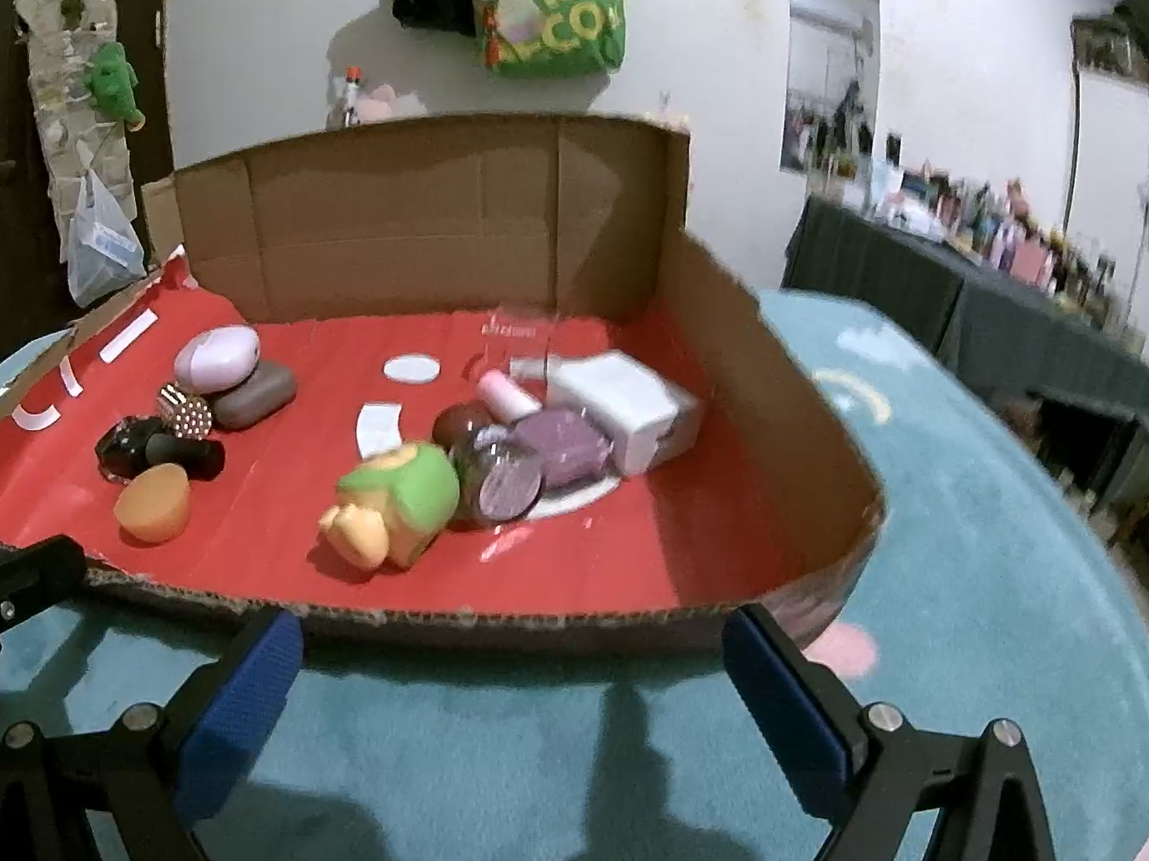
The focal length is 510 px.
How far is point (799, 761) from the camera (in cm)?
6.7
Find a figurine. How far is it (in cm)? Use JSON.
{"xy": [399, 499], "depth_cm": 15.2}
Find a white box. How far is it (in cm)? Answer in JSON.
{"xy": [649, 416], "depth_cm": 19.9}
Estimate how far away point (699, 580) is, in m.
0.16
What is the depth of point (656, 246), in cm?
30.3
